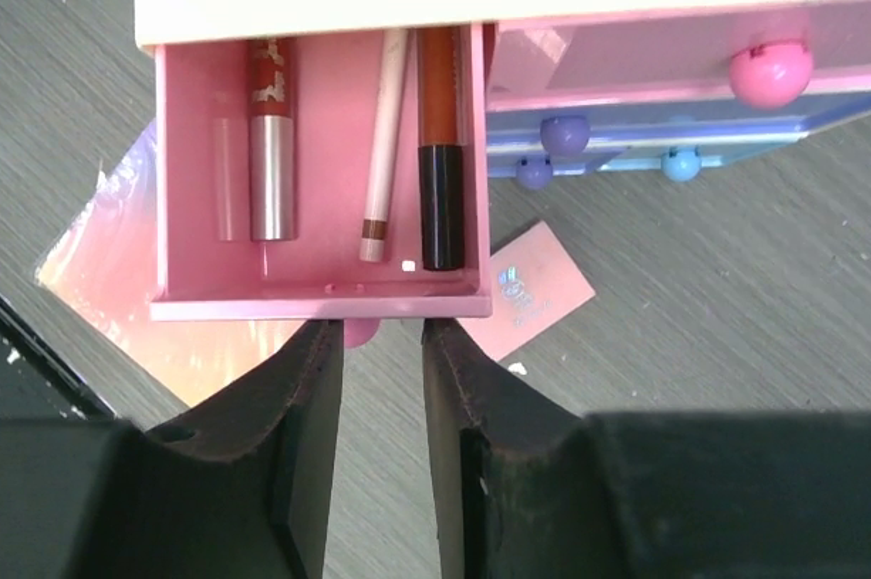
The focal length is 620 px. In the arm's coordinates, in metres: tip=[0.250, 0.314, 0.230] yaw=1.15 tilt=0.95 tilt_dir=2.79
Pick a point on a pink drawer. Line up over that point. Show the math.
Pink drawer: at (229, 277)
Spot straight below the gripper: (379, 320)
Offset right in the image ~ -0.042 m
Offset up in the image ~ 0.011 m
Image right, in the arm's axes = (cos(yaw), sin(yaw)) = (cos(1.15), sin(1.15)) = (0.408, 0.913)
Image up, in the arm's axes = (-sin(yaw), cos(yaw)) = (-0.913, 0.408)
Move = offset right * image right + offset up * image up = -0.042 * (0.408, 0.913) + 0.011 * (-0.913, 0.408) = (-0.027, -0.034) m
New position = tip + move = (0.250, 0.314) + (-0.027, -0.034) = (0.223, 0.280) m
Distance to move = sqrt((-0.027)**2 + (-0.034)**2) = 0.043 m
Already lined up (within 0.02 m)? 0.043 >= 0.02, so no
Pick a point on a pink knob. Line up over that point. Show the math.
Pink knob: at (773, 67)
Spot straight below the gripper: (379, 320)
Offset right in the image ~ 0.098 m
Offset up in the image ~ 0.062 m
Image right, in the arm's axes = (cos(yaw), sin(yaw)) = (cos(1.15), sin(1.15)) = (0.408, 0.913)
Image up, in the arm's axes = (-sin(yaw), cos(yaw)) = (-0.913, 0.408)
Move = offset right * image right + offset up * image up = 0.098 * (0.408, 0.913) + 0.062 * (-0.913, 0.408) = (-0.017, 0.115) m
New position = tip + move = (0.250, 0.314) + (-0.017, 0.115) = (0.233, 0.429) m
Distance to move = sqrt((-0.017)**2 + 0.115**2) = 0.116 m
Already lined up (within 0.02 m)? 0.116 >= 0.02, so no
